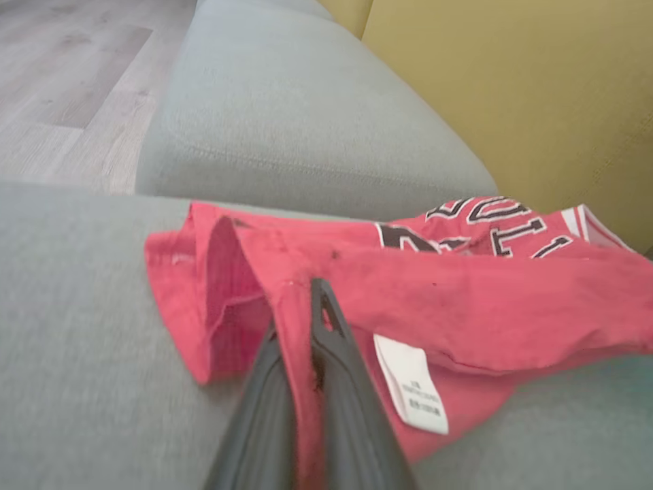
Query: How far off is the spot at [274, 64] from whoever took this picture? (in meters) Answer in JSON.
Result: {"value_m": 0.603}
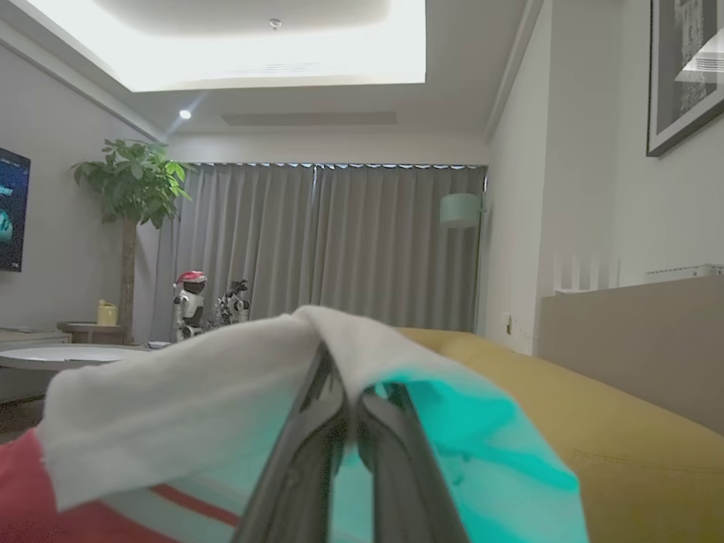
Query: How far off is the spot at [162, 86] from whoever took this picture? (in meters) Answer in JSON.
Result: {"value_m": 3.341}
